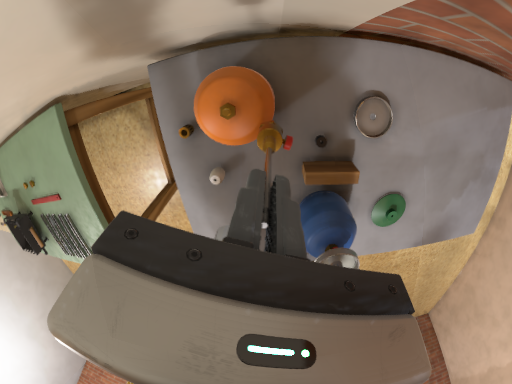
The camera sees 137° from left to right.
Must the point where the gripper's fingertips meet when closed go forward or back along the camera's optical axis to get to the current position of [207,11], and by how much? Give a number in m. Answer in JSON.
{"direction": "forward", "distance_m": 0.046}

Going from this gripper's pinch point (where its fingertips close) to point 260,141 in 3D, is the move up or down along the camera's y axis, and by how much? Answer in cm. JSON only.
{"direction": "up", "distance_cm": 5.2}

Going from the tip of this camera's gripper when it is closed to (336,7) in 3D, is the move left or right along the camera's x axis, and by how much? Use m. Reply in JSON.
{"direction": "right", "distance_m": 0.103}

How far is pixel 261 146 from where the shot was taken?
9.59 inches

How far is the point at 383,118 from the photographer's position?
15.89 inches

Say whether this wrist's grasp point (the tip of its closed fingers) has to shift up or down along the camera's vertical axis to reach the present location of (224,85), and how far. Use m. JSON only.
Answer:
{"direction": "up", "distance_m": 0.153}

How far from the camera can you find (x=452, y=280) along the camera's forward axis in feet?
6.102

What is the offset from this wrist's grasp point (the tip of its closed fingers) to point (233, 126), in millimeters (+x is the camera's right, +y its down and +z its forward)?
(-42, -96, 167)

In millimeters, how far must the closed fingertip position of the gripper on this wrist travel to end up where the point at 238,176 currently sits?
365

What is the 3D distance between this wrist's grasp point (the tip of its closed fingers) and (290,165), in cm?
34.8

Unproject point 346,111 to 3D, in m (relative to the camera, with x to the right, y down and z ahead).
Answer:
(0.194, -0.173, 0.411)

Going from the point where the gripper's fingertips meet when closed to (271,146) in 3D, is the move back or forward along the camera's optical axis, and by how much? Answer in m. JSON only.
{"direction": "forward", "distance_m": 0.061}

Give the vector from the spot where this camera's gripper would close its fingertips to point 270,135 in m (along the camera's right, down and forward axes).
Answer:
(0.008, -0.058, 0.083)

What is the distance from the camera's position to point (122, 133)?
1.217 m

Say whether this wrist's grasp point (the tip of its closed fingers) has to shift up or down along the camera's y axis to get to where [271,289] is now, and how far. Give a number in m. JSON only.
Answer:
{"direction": "down", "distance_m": 0.032}

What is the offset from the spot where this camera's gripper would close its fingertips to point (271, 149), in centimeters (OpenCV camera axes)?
(0.8, -3.7, 5.8)

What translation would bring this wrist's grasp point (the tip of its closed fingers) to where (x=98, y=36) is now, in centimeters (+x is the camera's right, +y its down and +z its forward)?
(-19.6, -18.1, 0.7)

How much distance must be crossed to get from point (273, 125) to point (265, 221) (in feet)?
0.536
